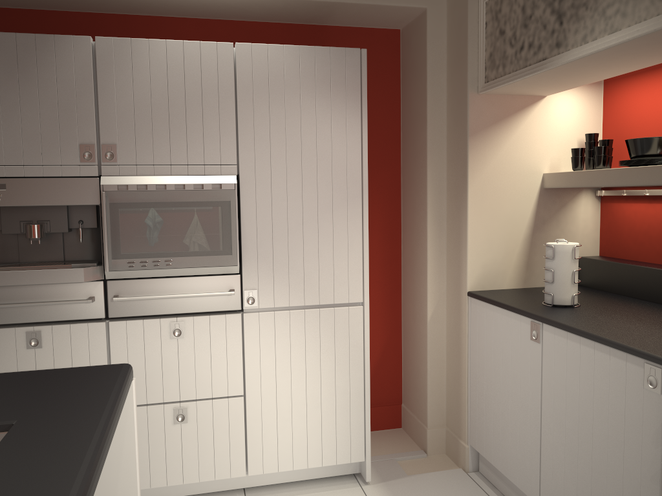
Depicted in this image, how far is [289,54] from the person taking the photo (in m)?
2.77

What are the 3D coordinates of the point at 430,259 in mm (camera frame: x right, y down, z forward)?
(584, 86, 3350)

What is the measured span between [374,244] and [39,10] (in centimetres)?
236

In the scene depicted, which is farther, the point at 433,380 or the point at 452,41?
the point at 433,380

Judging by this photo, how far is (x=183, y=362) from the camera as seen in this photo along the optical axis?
109 inches

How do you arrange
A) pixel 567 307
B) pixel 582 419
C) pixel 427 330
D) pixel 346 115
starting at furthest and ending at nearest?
pixel 427 330, pixel 346 115, pixel 567 307, pixel 582 419

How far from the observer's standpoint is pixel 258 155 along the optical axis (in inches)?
109

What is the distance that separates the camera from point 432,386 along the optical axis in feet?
11.2

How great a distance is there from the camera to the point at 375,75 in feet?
11.9

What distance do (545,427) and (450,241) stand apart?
119 centimetres

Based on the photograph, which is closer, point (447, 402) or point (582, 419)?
point (582, 419)

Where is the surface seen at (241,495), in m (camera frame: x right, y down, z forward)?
(-0.46, 1.30, 2.97)

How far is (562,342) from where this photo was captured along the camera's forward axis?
2.33 m

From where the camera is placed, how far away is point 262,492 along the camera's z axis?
9.83 ft

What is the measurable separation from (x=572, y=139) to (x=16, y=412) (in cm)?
295

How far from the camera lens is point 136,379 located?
2.72 m

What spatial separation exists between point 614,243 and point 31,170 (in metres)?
2.99

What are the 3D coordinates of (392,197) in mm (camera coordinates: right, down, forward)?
(396, -303, 3719)

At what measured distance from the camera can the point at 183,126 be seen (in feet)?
8.80

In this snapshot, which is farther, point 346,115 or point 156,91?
point 346,115

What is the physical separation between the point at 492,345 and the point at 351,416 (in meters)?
0.81

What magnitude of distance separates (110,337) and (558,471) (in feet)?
6.78

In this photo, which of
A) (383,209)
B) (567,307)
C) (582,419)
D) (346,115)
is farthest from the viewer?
(383,209)
